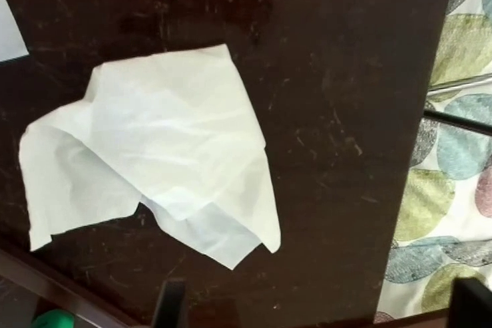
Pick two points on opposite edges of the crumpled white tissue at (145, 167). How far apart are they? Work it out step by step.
Physical size ≈ 13.9 cm
Edge pixels: (24, 184), (265, 151)
Size in the image = sqrt((265 - 24)^2 + (184 - 151)^2) = 243 px
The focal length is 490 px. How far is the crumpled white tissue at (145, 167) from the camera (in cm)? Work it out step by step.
Depth = focal length * physical size / size in the image = 490 * 13.9 / 243 = 28.0 cm
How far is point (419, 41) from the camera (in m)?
0.29
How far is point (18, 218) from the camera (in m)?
0.32
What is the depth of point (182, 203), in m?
0.30
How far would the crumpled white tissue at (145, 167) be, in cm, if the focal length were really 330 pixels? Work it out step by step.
Depth = focal length * physical size / size in the image = 330 * 13.9 / 243 = 18.9 cm
